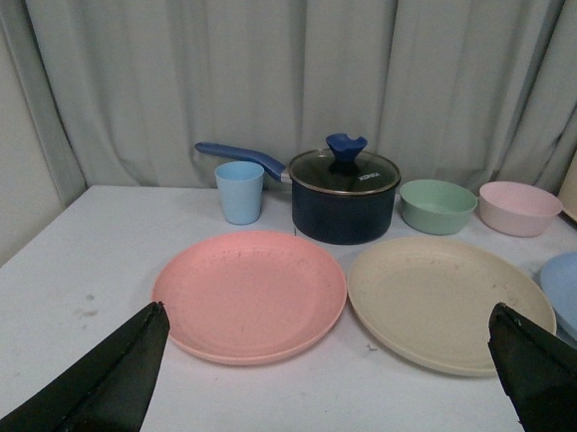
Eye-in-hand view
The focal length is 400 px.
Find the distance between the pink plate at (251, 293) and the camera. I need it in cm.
Looks like 48.7 cm.
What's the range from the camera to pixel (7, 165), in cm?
That's 55.5 cm.
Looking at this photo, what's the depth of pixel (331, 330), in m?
0.440 m, roughly.
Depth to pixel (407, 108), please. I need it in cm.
62.7 cm, roughly.
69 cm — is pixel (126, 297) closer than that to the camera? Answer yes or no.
Yes
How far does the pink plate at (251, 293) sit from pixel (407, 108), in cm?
Close to 37.8 cm.
